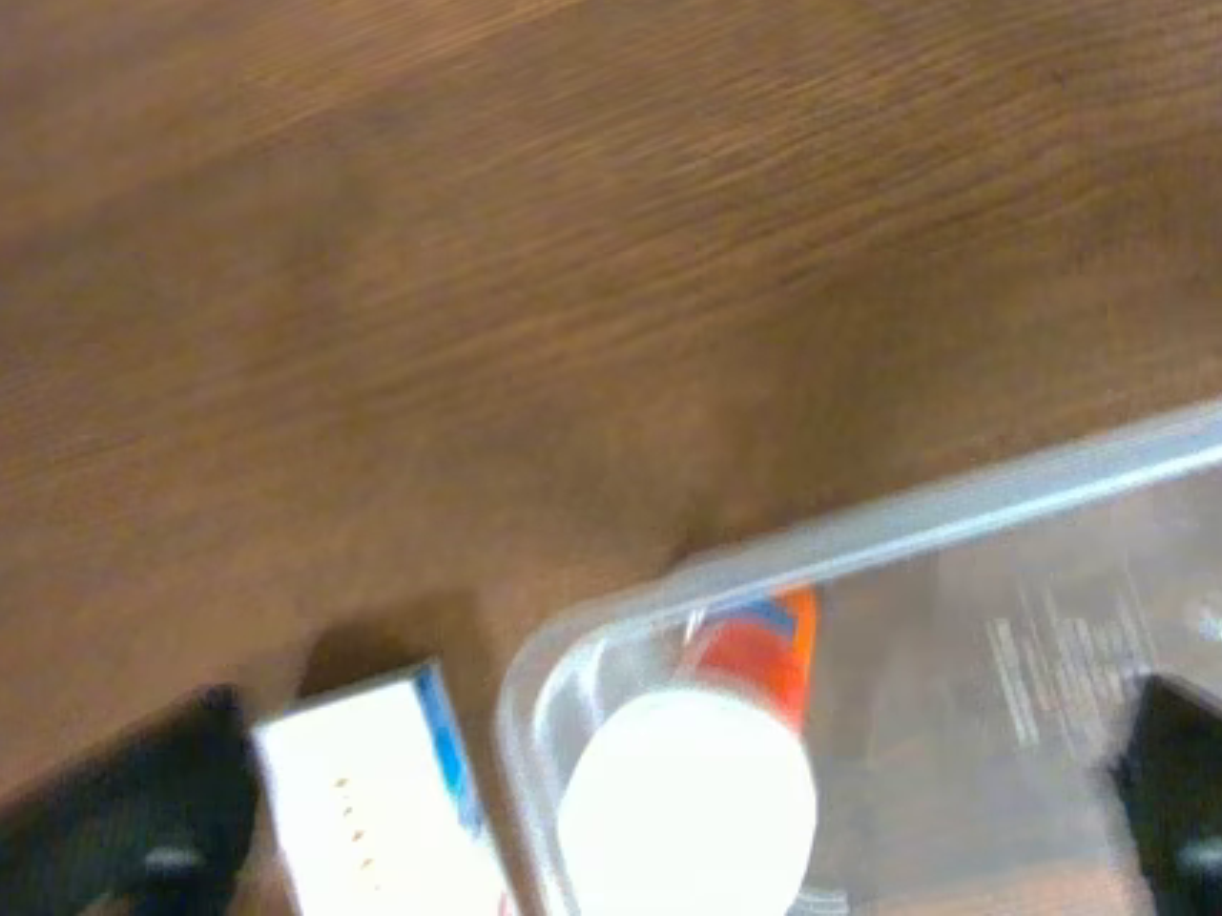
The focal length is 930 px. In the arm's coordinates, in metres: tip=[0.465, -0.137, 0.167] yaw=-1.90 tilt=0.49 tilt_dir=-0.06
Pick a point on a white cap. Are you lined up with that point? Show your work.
White cap: pixel (685, 825)
Spot straight below the gripper: (776, 531)
Gap right in the image ~ -0.005 m
Gap up in the image ~ -0.025 m
Image right, in the arm's axes = (cos(yaw), sin(yaw)) = (cos(-1.90), sin(-1.90)) = (-0.323, -0.946)
Image up, in the arm's axes = (-sin(yaw), cos(yaw)) = (0.946, -0.323)
Move = gap right * image right + gap up * image up = -0.005 * (-0.323, -0.946) + (-0.025) * (0.946, -0.323) = (-0.022, 0.013) m
New position = tip + move = (0.465, -0.137) + (-0.022, 0.013) = (0.443, -0.124) m
Distance to move = sqrt((-0.022)**2 + 0.013**2) = 0.026 m
Lined up (within 0.02 m)? 0.026 >= 0.02, so no
